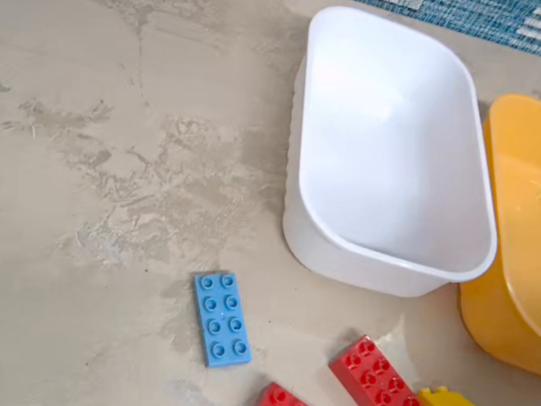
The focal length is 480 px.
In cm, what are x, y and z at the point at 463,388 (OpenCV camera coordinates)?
(15.3, 14.1, 38.5)

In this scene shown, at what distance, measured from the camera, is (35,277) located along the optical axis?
31.2 cm

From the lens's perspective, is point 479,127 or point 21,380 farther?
point 479,127

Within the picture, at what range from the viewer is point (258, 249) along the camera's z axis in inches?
15.14

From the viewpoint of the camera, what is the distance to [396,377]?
345mm

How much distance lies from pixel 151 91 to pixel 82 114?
66mm

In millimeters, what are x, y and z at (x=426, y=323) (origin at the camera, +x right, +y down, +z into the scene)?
(128, 96, 405)

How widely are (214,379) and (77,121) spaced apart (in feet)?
0.736

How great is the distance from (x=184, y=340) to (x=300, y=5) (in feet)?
1.280

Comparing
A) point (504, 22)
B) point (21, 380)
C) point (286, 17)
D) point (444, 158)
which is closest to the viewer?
point (21, 380)

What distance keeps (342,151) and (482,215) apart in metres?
0.135

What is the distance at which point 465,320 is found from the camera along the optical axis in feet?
1.344

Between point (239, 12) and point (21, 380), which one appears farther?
point (239, 12)

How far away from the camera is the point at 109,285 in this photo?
0.327m

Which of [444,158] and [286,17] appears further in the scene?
[286,17]

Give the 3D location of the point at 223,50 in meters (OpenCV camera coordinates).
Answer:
(-0.049, -0.136, 0.491)

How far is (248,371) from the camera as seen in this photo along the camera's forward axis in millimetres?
330

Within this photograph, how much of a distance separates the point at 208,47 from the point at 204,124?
0.298 feet

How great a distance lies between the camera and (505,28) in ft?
2.269

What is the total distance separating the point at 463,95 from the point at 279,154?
0.586 feet

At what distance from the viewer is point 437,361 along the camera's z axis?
390 millimetres

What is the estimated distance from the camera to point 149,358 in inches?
12.21

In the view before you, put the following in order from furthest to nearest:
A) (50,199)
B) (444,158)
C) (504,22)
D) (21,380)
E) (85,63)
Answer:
(504,22) → (444,158) → (85,63) → (50,199) → (21,380)
